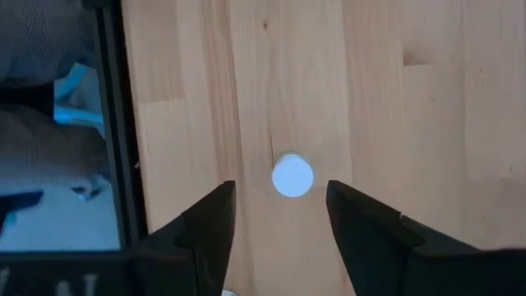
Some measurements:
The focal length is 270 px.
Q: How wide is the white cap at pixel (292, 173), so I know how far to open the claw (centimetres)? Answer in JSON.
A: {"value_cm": 2.7}
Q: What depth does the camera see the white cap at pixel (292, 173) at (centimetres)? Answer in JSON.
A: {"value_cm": 17.3}
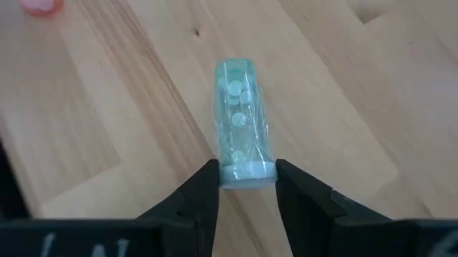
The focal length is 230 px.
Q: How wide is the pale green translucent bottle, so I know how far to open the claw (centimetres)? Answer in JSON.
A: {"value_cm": 2.6}
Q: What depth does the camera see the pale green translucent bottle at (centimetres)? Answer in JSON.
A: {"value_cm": 10.3}
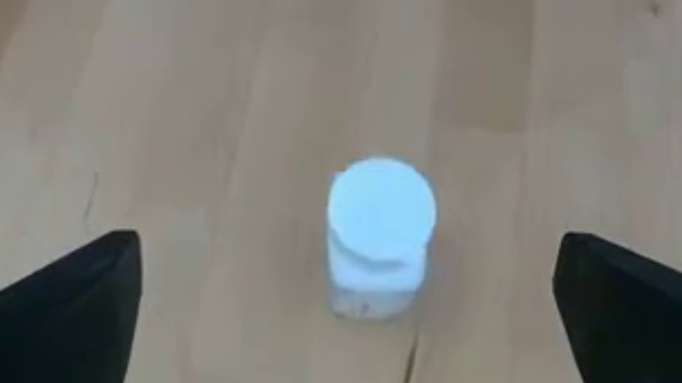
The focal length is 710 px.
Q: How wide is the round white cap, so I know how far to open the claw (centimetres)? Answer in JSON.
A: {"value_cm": 3.8}
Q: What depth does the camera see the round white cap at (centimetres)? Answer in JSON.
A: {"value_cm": 25.9}
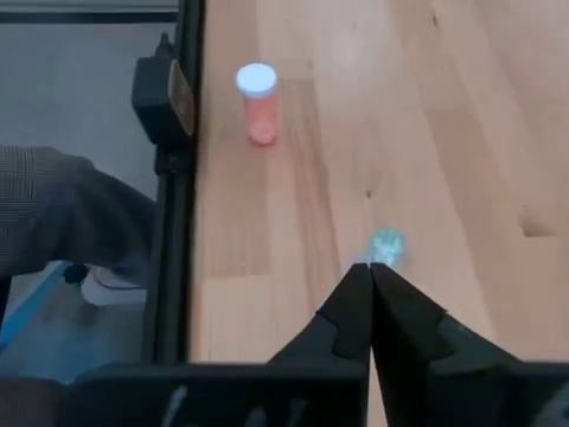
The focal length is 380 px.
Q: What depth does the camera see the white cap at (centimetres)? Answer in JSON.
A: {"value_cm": 25.9}
